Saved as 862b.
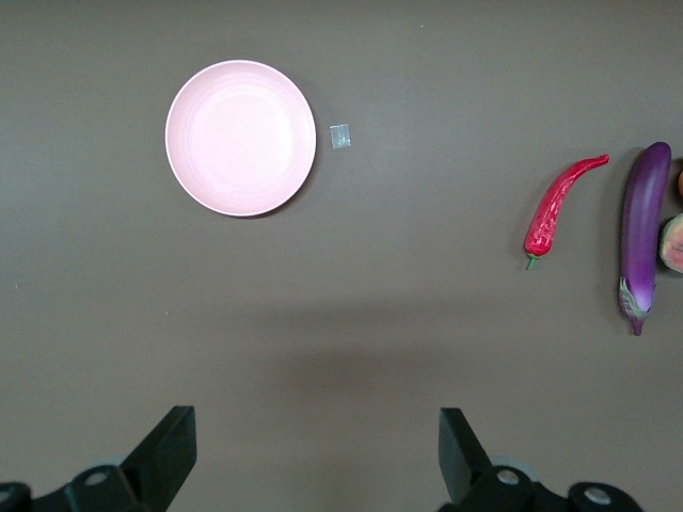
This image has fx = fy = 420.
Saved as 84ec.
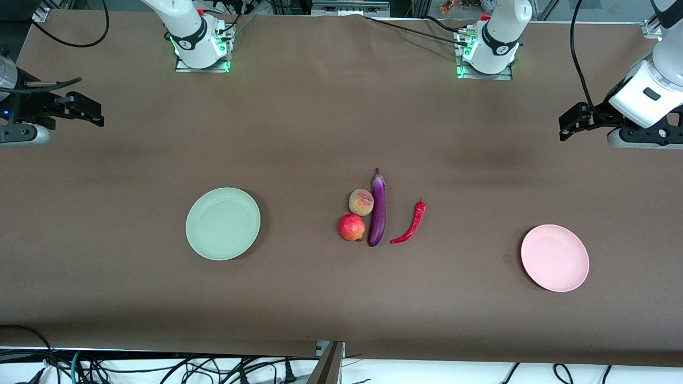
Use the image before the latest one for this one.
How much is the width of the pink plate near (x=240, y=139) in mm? 199 millimeters
